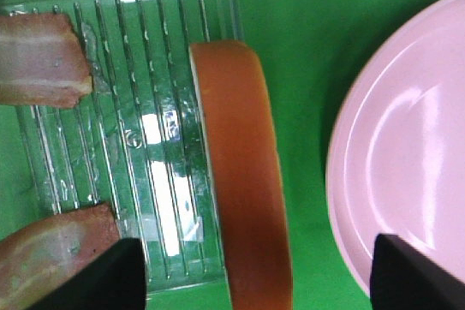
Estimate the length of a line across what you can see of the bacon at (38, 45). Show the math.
True span ≈ 4.7 cm
Edges: (38, 14), (38, 104)
Span in pixels = 104 - 14 = 90 px
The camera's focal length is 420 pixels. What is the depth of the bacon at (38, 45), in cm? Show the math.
Distance = focal length × true span / span in pixels = 420 × 4.7 / 90 = 21.9 cm
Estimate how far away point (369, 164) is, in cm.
24.8
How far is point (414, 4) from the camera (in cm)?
24.5
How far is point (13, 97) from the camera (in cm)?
22.8
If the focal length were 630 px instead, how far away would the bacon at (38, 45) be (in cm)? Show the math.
Distance = focal length × true span / span in pixels = 630 × 4.7 / 90 = 32.9 cm
